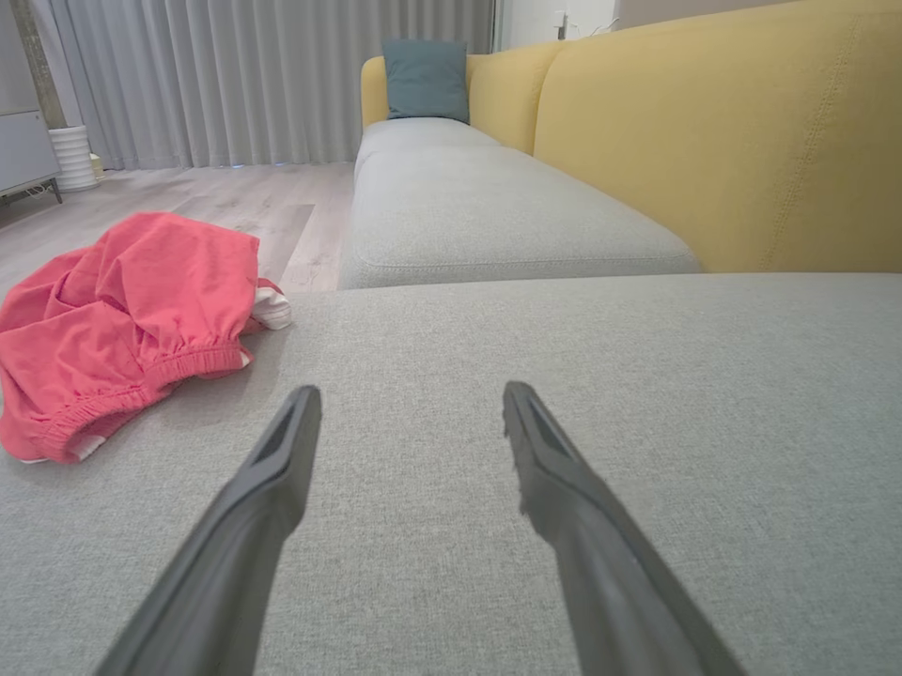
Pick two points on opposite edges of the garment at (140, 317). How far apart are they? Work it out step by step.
True size ≈ 19.8 cm
Opposite edges: (3, 396), (258, 251)
Apparent size = √((258 - 3)² + (396 - 251)²) = 293 px
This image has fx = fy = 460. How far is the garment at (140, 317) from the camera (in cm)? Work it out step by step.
Depth = focal length · true size / apparent size = 460 · 19.8 / 293 = 31.1 cm
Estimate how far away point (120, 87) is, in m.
3.215
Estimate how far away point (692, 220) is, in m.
0.765
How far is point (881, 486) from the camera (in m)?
0.235
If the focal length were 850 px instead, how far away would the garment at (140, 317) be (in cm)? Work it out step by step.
Depth = focal length · true size / apparent size = 850 · 19.8 / 293 = 57.4 cm
